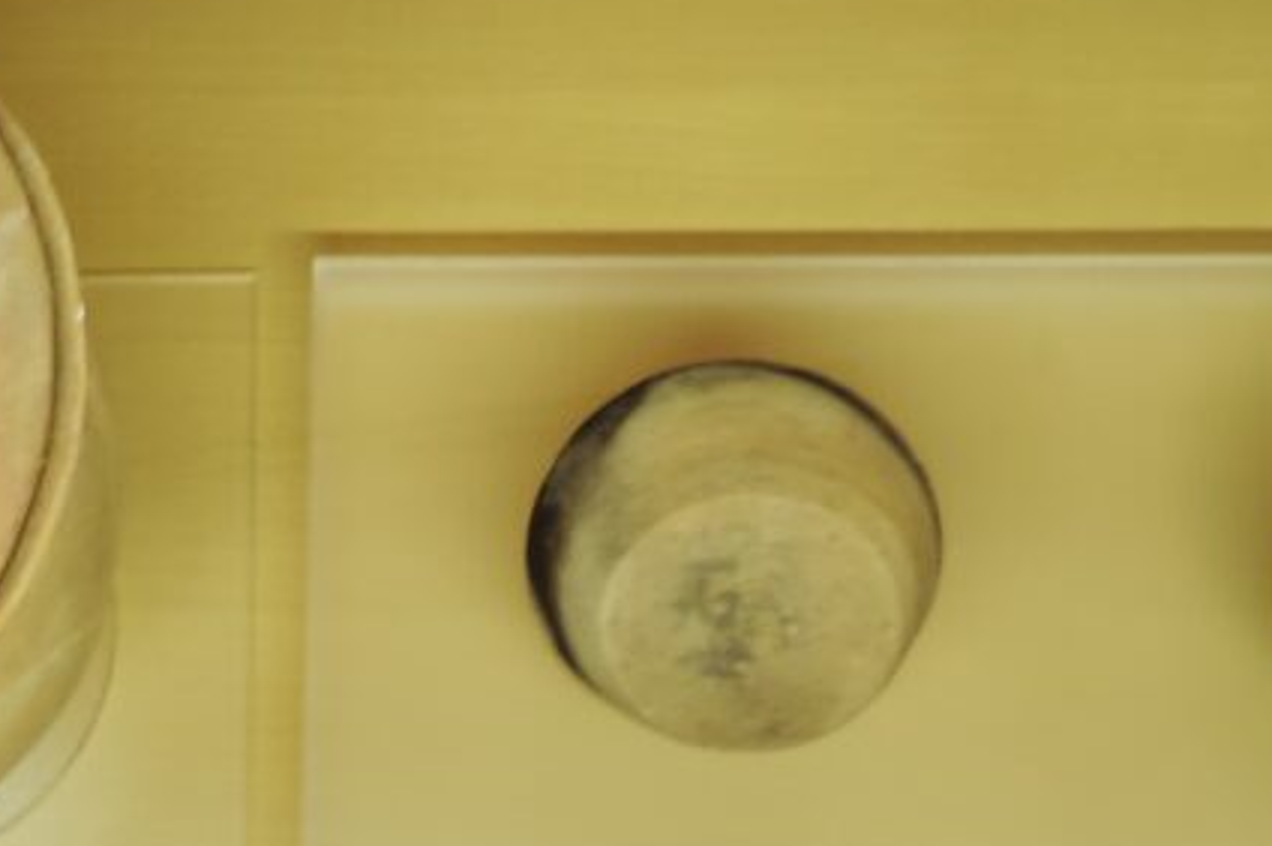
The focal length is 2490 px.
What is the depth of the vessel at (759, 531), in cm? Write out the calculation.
Endpoints: (524, 552), (944, 552)
Physical size ≈ 14.2 cm
Size in pixels = 944 - 524 = 420 px
Depth = focal length * physical size / size in pixels = 2490 * 14.2 / 420 = 84.2 cm
